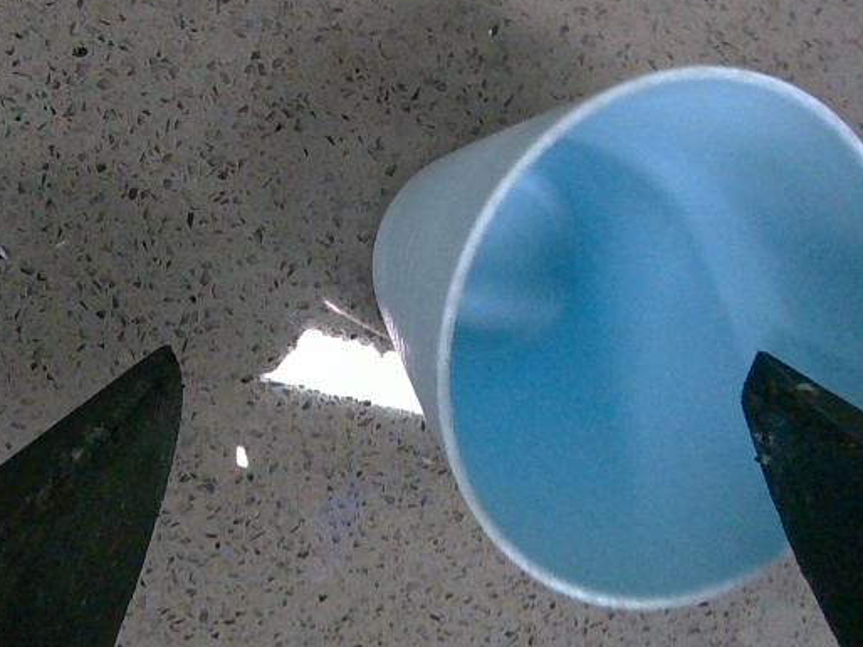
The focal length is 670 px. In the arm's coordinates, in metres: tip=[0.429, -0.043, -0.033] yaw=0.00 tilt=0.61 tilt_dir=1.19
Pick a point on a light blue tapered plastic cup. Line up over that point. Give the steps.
Light blue tapered plastic cup: pixel (590, 269)
Where the gripper would land: (362, 336)
Offset right in the image ≈ 0.054 m
Offset up in the image ≈ 0.018 m
Image right, in the arm's axes = (cos(yaw), sin(yaw)) = (cos(0.00), sin(0.00)) = (1.000, 0.000)
Image up, in the arm's axes = (-sin(yaw), cos(yaw)) = (0.000, 1.000)
Move = offset right × image right + offset up × image up = 0.054 × (1.000, 0.000) + 0.018 × (0.000, 1.000) = (0.054, 0.018) m
New position = tip + move = (0.429, -0.043) + (0.054, 0.018) = (0.483, -0.025) m
Distance to move = √(0.054² + 0.018²) = 0.057 m
Lined up to begin with (within 0.02 m)? 0.057 ≥ 0.02, so no
